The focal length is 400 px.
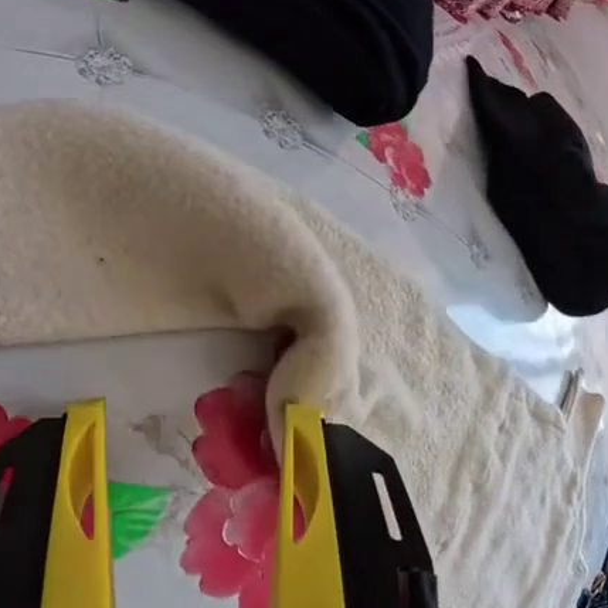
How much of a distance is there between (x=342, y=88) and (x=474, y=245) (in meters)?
0.21

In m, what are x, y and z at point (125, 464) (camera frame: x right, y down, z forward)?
(-0.082, 0.073, 0.160)

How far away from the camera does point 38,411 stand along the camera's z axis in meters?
0.14

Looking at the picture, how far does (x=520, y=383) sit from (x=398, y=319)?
0.734ft

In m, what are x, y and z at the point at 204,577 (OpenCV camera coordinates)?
(-0.046, 0.141, 0.168)

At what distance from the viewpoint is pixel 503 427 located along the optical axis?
37.5 cm

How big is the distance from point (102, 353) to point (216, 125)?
0.502 ft

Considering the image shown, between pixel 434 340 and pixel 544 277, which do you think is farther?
pixel 544 277

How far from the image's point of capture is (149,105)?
20.9 cm

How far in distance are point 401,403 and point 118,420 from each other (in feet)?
0.63

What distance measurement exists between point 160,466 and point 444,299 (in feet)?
0.86

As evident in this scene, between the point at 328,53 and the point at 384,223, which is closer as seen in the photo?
the point at 328,53

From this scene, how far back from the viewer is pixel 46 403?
0.477 ft

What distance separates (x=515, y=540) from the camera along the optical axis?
0.38m

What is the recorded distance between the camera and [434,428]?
296mm

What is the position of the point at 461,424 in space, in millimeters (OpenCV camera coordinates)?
(137, 94, 322)

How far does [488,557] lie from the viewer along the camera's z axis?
33.8cm

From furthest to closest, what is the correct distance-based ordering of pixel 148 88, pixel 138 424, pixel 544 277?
pixel 544 277, pixel 148 88, pixel 138 424

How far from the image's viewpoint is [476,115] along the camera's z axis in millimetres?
486

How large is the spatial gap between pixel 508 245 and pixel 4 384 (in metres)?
0.50

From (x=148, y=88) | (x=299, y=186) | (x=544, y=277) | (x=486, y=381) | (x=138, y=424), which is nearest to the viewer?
(x=138, y=424)

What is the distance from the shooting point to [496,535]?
352 mm
